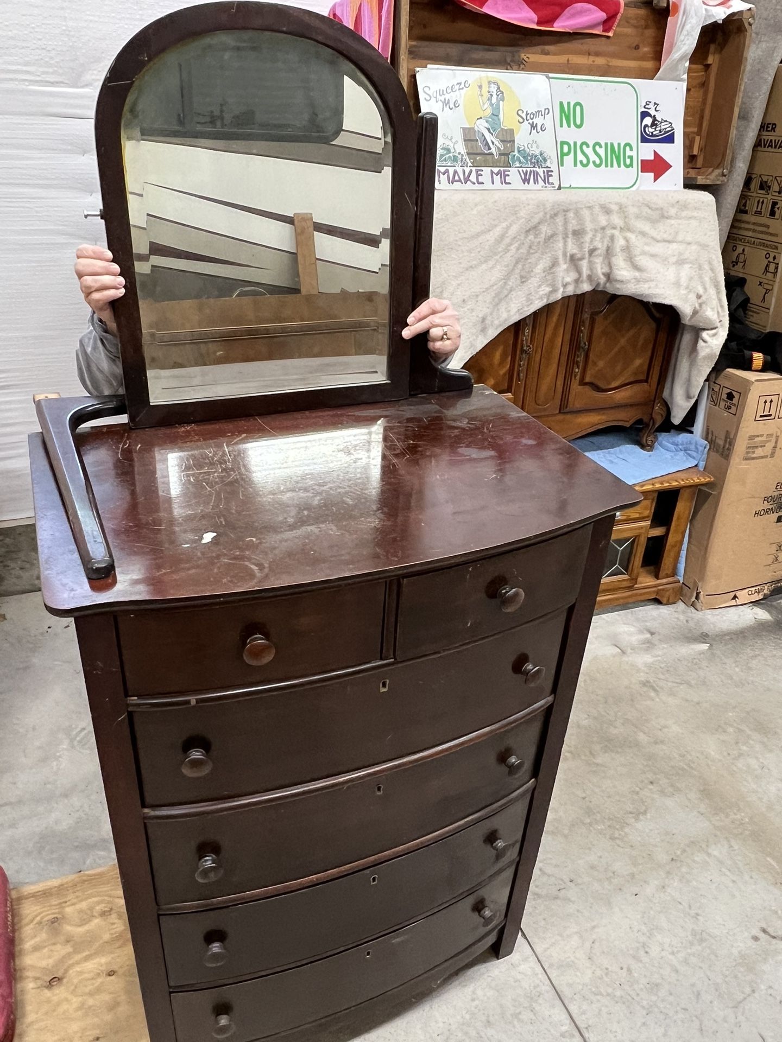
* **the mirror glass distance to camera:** 1.74 meters
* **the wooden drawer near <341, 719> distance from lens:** 1.63 meters
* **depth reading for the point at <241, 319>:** 1.79 meters
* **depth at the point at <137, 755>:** 1.55 meters
